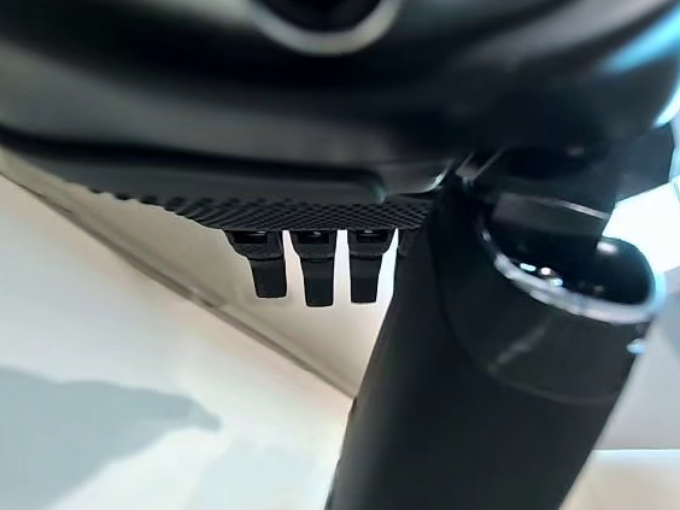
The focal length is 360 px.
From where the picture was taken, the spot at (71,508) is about 18.4 cm away.
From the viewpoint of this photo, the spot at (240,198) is 7.2 cm away.
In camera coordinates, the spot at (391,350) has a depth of 8.0 cm.
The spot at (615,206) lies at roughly 6.1 cm from the camera.
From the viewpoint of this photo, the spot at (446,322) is 6.5 cm away.
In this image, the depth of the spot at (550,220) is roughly 6.0 cm.
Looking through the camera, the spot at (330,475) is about 32.8 cm away.
